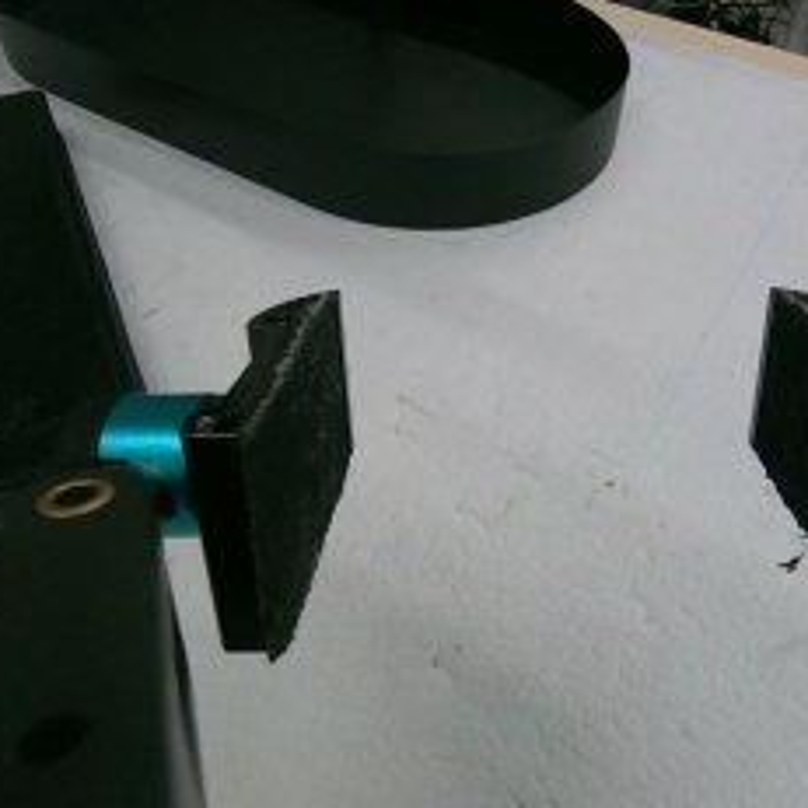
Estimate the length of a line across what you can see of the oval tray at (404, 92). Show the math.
Real span ≈ 22.7 cm
Opposite edges: (61, 97), (620, 97)
Apparent span = 620 - 61 = 559 px
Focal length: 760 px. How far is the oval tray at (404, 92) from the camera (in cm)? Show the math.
Distance = focal length * real span / apparent span = 760 * 22.7 / 559 = 30.9 cm
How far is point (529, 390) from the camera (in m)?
0.216
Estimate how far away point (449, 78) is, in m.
0.338
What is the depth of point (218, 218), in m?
0.263
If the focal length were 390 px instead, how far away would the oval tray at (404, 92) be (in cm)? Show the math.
Distance = focal length * real span / apparent span = 390 * 22.7 / 559 = 15.8 cm
